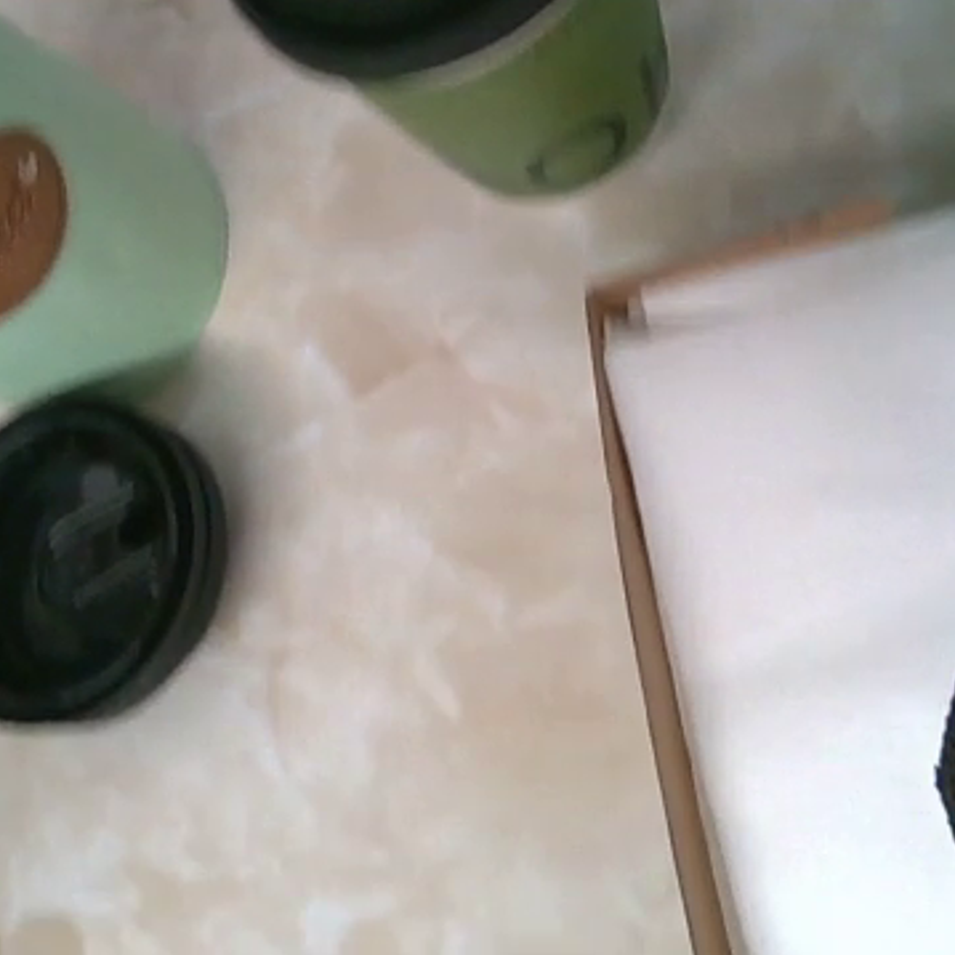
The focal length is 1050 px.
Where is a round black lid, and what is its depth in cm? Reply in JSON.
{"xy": [70, 573], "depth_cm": 30.0}
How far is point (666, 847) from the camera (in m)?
0.236
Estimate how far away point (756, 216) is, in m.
0.270
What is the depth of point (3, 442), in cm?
30.0
